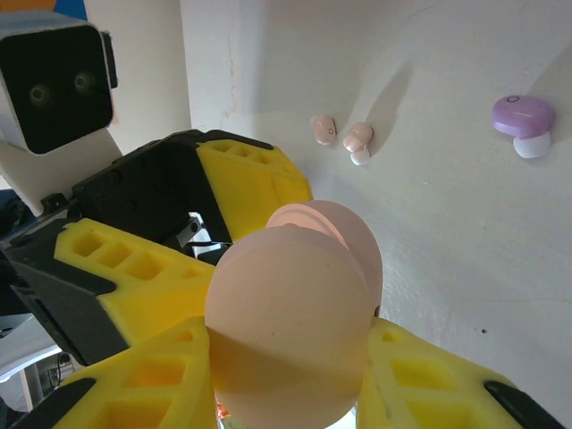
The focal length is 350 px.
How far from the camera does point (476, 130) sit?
0.538 feet

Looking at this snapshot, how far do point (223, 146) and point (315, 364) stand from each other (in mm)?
128

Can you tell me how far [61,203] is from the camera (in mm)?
151

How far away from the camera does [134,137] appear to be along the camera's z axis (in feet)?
2.049

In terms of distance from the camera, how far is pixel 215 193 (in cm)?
18.4

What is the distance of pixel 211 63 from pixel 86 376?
0.459 m

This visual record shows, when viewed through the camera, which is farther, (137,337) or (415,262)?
(415,262)

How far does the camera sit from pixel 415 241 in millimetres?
213

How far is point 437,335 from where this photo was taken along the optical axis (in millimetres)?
213

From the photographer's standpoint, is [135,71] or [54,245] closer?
[54,245]

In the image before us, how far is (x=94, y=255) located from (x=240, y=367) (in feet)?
0.225

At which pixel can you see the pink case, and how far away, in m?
(286, 331), 0.078 m

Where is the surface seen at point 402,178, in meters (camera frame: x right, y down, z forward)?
(0.071, -0.022, 0.211)

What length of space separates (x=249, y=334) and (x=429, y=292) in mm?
162

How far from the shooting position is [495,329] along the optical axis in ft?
0.582

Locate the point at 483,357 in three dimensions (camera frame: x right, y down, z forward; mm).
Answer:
(107, 77, 187)

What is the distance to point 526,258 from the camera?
0.512ft

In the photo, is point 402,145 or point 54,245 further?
point 402,145
